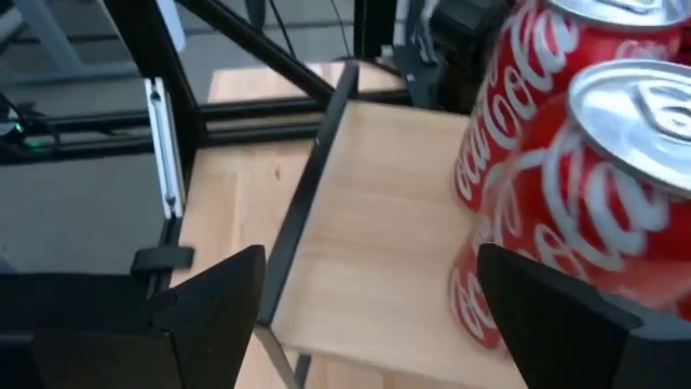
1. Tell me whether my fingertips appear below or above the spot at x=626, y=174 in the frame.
The fingertips appear below the spot at x=626, y=174 in the frame.
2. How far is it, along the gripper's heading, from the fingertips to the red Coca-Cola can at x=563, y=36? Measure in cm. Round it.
About 5 centimetres along the axis.
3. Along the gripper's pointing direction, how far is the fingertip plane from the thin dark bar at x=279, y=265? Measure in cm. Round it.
5 centimetres more.
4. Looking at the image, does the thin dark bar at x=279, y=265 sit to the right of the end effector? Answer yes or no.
no
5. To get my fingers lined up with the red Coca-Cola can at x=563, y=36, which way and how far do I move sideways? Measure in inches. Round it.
I'd say 3 inches to the right.
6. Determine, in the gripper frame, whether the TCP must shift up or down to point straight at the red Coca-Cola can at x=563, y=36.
It's up in the gripper's frame.
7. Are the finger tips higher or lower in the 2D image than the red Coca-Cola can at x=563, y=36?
The finger tips are lower in the 2D image.
